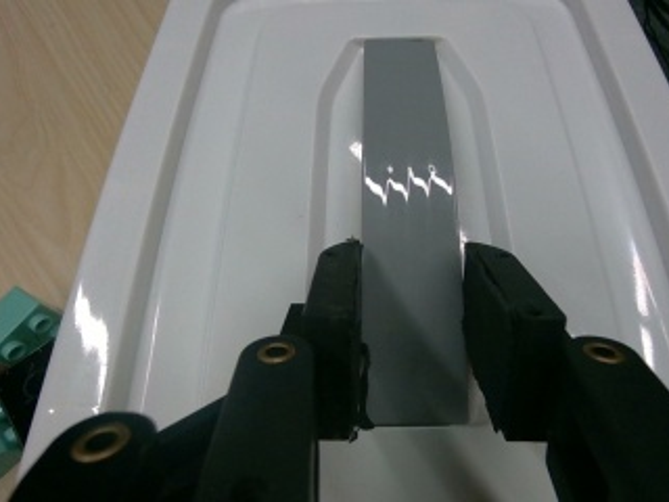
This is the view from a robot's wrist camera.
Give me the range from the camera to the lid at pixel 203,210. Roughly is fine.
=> 15 cm
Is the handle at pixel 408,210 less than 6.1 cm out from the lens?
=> no
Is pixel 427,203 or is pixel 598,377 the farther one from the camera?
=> pixel 427,203
